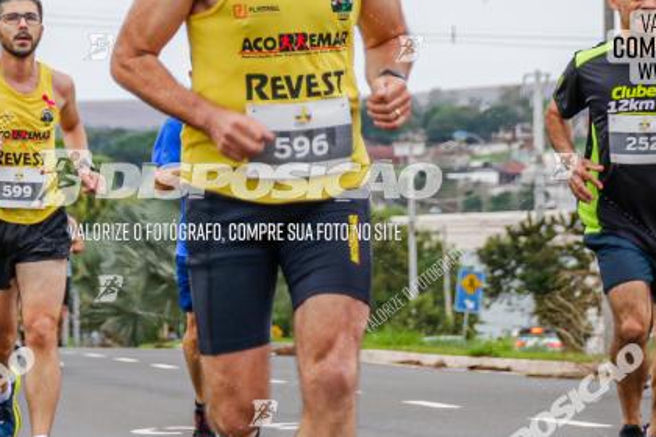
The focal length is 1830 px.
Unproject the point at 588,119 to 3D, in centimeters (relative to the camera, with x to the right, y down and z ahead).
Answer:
(127, -48, 898)

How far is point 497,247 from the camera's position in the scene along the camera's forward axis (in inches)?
1989

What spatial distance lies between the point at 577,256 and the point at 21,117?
90.0 feet

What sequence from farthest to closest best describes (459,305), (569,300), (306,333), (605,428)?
(459,305) > (569,300) > (605,428) > (306,333)

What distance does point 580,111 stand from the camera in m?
9.02

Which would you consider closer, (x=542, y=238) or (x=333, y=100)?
(x=333, y=100)

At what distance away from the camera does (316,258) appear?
17.2 ft

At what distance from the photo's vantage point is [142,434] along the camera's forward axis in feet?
43.1

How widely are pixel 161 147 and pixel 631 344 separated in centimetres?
363

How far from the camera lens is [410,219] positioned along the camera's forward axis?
66110 mm

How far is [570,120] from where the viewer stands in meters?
9.13

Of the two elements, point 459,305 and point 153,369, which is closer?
point 153,369

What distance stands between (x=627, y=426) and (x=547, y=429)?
11.6ft

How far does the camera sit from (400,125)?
5.34 m

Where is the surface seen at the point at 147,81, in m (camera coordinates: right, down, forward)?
(-0.53, -0.40, 5.38)

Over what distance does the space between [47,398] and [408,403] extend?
6691 millimetres

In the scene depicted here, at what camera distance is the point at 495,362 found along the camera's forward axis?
82.3 ft

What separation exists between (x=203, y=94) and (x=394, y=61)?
2.09 feet

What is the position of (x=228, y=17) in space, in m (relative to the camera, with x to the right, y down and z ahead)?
(-0.29, -0.58, 5.26)

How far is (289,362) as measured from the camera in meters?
29.6

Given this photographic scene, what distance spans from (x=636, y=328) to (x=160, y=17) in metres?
3.96

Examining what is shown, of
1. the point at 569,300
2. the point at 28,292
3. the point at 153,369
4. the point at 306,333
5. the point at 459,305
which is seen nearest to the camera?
the point at 306,333

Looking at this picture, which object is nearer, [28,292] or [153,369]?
[28,292]
